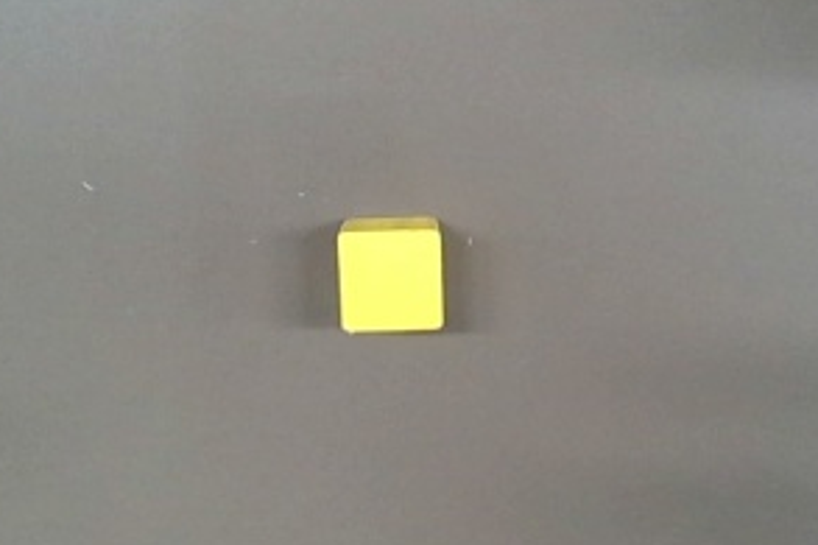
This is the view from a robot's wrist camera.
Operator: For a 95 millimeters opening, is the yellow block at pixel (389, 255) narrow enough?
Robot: Yes.
